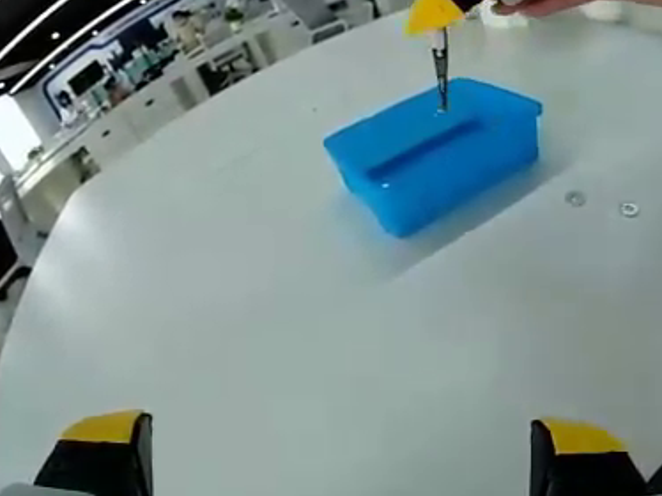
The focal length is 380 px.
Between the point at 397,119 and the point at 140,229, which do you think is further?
the point at 140,229

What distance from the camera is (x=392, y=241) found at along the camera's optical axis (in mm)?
293

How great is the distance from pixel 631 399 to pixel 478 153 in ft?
0.675

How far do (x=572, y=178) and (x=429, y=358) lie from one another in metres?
0.197

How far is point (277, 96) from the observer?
72.1cm

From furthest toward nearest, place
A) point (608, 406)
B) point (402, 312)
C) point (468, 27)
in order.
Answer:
point (468, 27) > point (402, 312) > point (608, 406)

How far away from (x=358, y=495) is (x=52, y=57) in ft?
19.389

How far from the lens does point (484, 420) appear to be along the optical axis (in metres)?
0.170

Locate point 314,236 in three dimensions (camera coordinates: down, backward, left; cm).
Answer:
(-1.0, -33.6, 1.5)

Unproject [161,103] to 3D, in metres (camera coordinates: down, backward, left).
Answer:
(-0.975, -2.236, 1.165)

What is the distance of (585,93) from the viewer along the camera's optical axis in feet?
1.128

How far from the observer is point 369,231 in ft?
1.028

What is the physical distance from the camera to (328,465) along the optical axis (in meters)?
0.185

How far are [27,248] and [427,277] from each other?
72.84 inches

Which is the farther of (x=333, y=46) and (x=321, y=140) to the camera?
(x=333, y=46)

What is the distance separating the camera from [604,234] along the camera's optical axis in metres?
0.213

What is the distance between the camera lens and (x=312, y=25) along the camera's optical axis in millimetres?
2016
